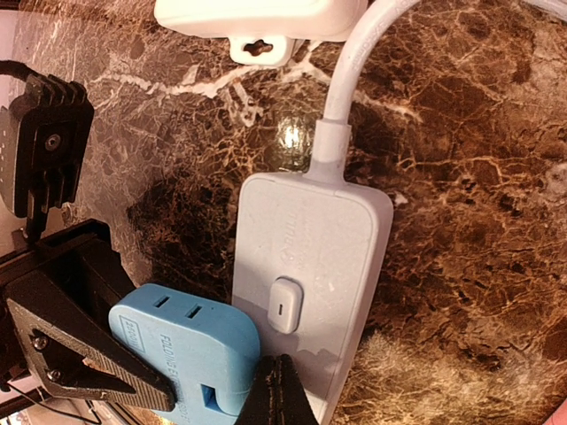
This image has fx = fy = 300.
**At what distance from the camera does point column 56, row 150 appear? Tell me briefly.**
Point column 56, row 150 sits 9.6 centimeters from the camera.

**Is it point column 241, row 119 or point column 482, row 103 that's farther from the camera? Answer in a sentence.**
Between point column 241, row 119 and point column 482, row 103, the object deeper in the scene is point column 241, row 119.

**What's the depth to point column 409, row 60? Answer in a sentence.**
The z-distance from the camera to point column 409, row 60 is 8.1 centimeters.

**So how far away from us is point column 22, row 173 in this picture? Answer in a sentence.**
The distance from the camera to point column 22, row 173 is 8.5 centimeters.

**Depth of point column 323, row 163 from the viewer? Answer in a sentence.**
Looking through the camera, point column 323, row 163 is about 8.5 centimeters away.

**What's the camera's distance to point column 388, row 175? Answer in a sentence.**
In this image, the depth of point column 388, row 175 is roughly 9.3 centimeters.

